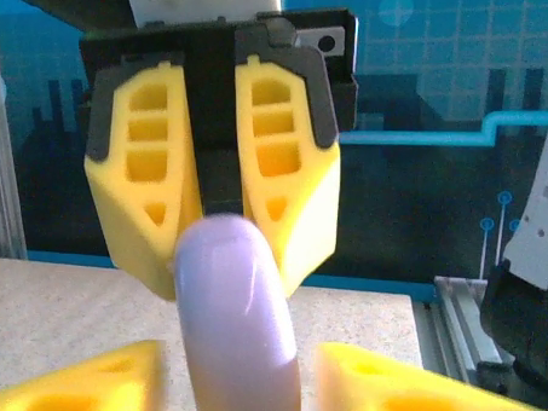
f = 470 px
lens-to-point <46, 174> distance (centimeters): 78.9
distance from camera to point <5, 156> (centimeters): 77.7
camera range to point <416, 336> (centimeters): 56.5
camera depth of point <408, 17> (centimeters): 61.8
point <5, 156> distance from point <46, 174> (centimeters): 7.8
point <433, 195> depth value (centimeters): 67.9
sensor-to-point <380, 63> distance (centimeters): 64.2
